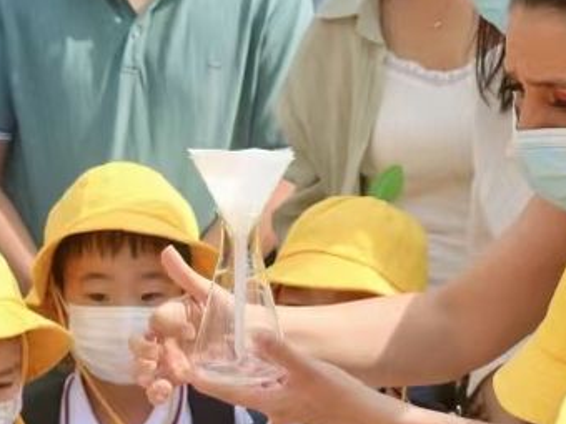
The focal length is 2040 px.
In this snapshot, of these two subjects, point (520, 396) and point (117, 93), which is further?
point (117, 93)

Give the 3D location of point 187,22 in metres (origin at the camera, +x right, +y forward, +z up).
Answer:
(-0.19, 4.16, 0.39)

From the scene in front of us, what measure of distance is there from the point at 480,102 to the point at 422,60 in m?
0.26

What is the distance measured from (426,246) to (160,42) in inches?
29.3

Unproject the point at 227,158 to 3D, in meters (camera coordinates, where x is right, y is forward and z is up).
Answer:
(-0.07, 2.73, 0.07)

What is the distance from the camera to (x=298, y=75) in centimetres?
405

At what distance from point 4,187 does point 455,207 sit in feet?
3.15

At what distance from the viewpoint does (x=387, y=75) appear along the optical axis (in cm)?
392

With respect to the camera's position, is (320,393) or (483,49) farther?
(483,49)

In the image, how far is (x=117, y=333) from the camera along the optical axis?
3.70 metres

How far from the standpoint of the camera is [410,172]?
3.87m

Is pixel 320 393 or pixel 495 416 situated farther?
pixel 495 416

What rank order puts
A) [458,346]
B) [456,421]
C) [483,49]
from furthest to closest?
1. [483,49]
2. [458,346]
3. [456,421]

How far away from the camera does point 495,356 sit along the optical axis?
10.1 feet

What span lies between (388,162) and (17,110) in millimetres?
808

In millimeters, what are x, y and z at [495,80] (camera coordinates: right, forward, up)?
(378, 3650, 234)

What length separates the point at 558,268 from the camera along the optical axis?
2993mm

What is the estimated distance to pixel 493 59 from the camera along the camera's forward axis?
144 inches

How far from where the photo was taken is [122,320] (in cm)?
370

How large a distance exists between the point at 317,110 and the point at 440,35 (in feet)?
0.92

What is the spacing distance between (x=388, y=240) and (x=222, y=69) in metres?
0.65

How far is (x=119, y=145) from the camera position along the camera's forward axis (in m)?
4.12

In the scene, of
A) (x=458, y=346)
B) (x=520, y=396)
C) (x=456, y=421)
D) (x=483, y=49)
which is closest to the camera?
(x=520, y=396)
